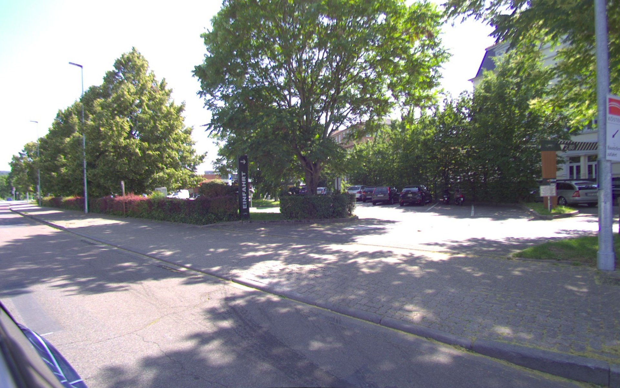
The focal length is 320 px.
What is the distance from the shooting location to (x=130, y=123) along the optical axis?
22028 millimetres

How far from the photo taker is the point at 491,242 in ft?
25.6

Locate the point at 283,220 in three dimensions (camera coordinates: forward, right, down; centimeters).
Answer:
(1367, -94, 111)

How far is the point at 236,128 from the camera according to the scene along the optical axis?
1222 cm

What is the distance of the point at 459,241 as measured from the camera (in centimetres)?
803

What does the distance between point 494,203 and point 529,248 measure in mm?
16435

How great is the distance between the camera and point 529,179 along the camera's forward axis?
18330 mm

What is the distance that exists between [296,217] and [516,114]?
1646 centimetres

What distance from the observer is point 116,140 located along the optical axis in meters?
20.4

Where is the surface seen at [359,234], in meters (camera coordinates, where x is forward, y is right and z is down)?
(9.99, 1.70, 1.27)

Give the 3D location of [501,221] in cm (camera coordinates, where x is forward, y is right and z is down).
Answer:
(1273, 778, 111)

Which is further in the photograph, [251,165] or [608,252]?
[251,165]

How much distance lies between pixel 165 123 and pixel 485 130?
826 inches

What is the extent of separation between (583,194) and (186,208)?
63.4 feet

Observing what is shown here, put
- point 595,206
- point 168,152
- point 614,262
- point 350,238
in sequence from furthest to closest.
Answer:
1. point 168,152
2. point 595,206
3. point 350,238
4. point 614,262

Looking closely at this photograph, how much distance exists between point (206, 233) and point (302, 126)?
334 inches

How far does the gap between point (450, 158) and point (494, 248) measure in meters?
18.2

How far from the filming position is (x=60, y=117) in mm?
31969

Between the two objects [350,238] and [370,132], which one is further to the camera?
[370,132]

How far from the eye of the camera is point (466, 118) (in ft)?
72.6

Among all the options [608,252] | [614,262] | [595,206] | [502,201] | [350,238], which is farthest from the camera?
[502,201]

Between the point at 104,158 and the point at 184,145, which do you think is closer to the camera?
the point at 104,158

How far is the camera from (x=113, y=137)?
19.9m
